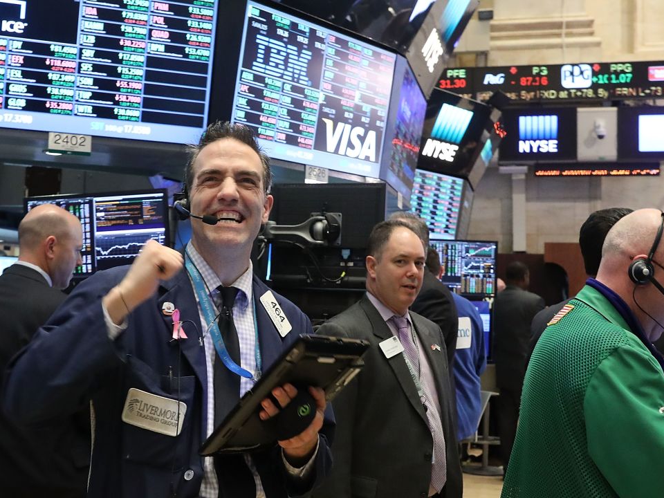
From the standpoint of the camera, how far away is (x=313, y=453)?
1717 millimetres

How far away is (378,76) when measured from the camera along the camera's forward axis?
17.1 ft

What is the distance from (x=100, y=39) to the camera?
4.05m

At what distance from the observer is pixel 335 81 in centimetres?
492

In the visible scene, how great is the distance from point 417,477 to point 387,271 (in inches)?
30.9

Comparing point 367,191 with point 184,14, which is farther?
point 184,14

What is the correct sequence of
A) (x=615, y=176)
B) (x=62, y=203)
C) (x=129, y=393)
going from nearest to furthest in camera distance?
1. (x=129, y=393)
2. (x=62, y=203)
3. (x=615, y=176)

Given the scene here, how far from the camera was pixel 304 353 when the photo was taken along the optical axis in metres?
1.40

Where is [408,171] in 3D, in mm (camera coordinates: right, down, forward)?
(628, -634, 6393)

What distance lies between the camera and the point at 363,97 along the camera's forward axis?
514 centimetres

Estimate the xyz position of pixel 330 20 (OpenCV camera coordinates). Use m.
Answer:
(-0.01, -1.49, 5.06)

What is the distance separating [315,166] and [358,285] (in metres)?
1.63

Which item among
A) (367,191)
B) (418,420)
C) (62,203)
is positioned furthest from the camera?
(62,203)

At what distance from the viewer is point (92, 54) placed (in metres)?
4.04

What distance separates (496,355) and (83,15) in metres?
4.69

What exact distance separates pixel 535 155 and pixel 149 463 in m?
11.0

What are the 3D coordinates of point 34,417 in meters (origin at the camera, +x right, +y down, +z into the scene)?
(-0.56, 0.32, 1.46)

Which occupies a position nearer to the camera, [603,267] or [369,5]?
[603,267]

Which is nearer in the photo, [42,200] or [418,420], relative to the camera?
[418,420]

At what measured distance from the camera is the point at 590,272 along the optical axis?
2723 mm

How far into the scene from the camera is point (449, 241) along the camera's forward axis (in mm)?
7718

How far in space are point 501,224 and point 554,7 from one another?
3856 mm

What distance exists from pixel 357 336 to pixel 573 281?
9553 millimetres
